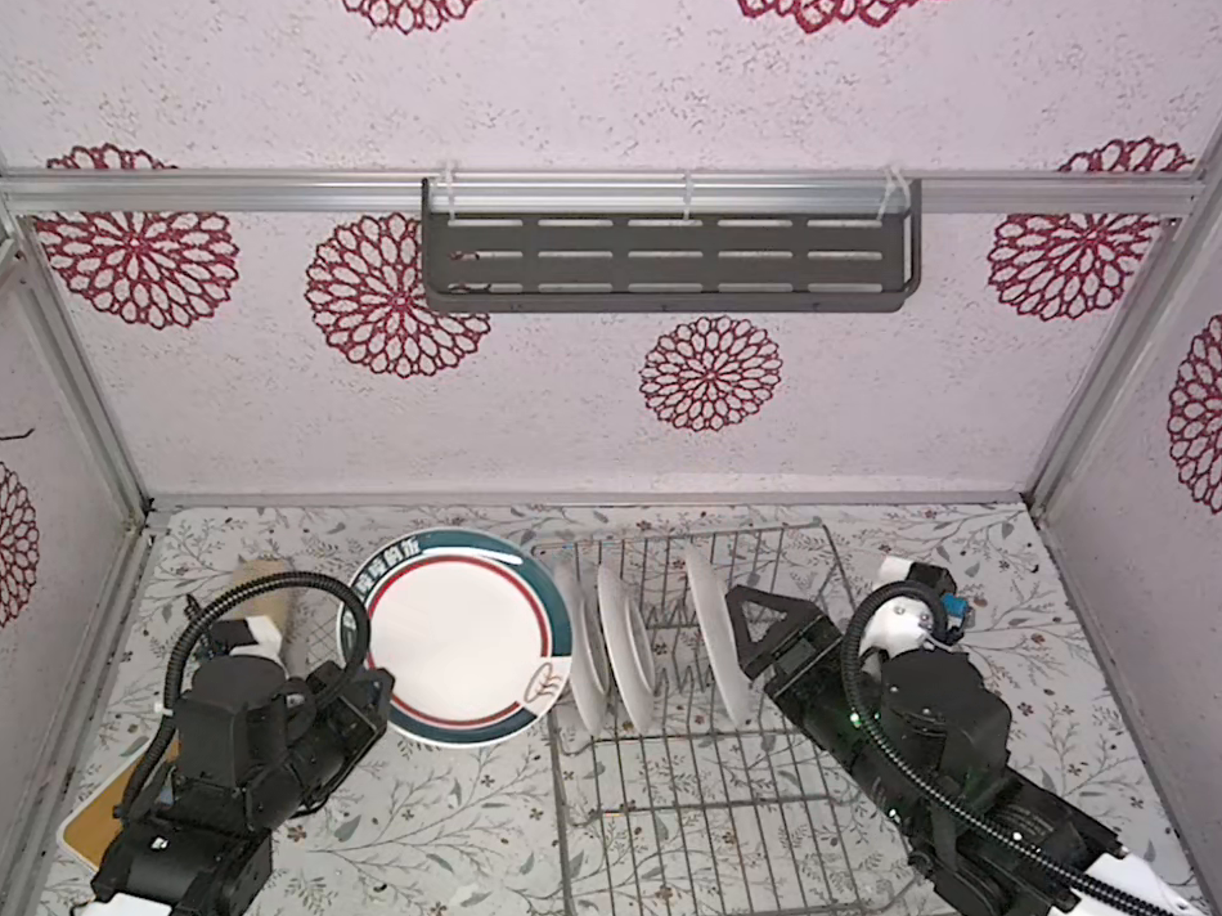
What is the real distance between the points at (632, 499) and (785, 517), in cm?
19.7
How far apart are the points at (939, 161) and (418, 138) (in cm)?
51.1
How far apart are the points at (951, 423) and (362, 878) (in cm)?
88.5
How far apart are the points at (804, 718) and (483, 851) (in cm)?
40.2
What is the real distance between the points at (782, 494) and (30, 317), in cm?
91.4
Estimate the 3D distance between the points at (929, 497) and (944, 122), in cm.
49.0
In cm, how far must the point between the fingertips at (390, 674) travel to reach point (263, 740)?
20.4
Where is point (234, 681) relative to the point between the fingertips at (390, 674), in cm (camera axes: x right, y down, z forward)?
-6.5, -1.3, -19.5
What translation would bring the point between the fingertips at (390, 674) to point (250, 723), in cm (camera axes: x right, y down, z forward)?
-5.1, 1.2, -20.7
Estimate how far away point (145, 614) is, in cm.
112.3
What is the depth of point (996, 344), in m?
1.117
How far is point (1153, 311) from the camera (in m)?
1.036
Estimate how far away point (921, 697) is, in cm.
54.2
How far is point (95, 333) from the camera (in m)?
1.075
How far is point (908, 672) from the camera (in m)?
0.556
